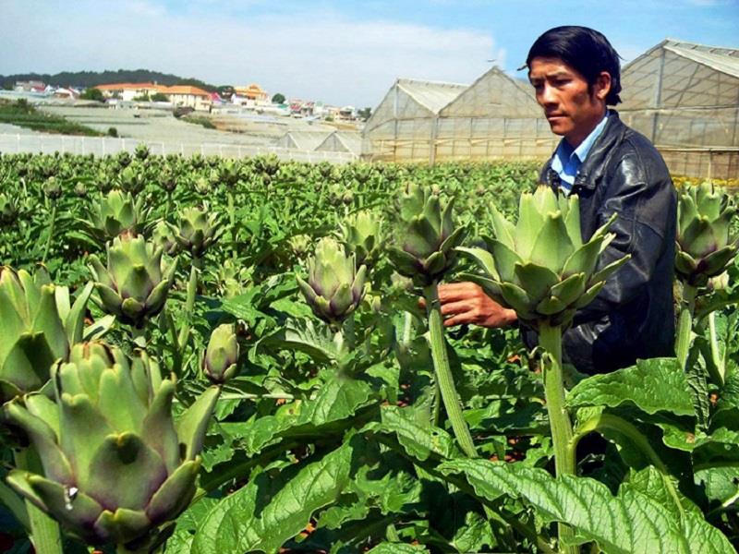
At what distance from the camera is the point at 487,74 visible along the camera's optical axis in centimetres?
2144

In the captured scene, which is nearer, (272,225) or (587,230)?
(587,230)

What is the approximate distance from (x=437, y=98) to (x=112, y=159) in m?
15.3

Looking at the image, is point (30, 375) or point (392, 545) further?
point (392, 545)

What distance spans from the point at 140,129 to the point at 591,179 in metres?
44.5

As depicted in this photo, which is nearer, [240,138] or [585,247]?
[585,247]

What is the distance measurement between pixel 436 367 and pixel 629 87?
1741 centimetres

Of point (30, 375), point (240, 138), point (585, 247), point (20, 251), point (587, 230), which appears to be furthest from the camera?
point (240, 138)

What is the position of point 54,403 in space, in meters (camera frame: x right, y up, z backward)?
(-0.25, -0.10, -0.65)

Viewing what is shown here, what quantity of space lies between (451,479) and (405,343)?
579mm

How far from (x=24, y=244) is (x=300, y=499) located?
3.71 metres

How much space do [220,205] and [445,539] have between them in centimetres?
444

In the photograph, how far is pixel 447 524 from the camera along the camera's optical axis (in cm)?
120

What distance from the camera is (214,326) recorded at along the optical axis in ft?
6.73

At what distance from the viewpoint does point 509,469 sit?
0.93 meters

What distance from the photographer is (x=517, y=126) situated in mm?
21438

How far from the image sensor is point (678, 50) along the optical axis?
1641 cm

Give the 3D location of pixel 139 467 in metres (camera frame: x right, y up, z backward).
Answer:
(-0.17, -0.14, -0.61)

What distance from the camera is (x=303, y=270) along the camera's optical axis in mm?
2725

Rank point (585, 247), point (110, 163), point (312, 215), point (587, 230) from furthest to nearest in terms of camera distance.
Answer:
point (110, 163) > point (312, 215) > point (587, 230) > point (585, 247)

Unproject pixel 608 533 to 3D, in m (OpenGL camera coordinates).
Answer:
(0.25, -0.27, -0.87)

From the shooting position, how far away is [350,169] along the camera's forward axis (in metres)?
9.06

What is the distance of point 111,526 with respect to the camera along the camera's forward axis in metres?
0.61
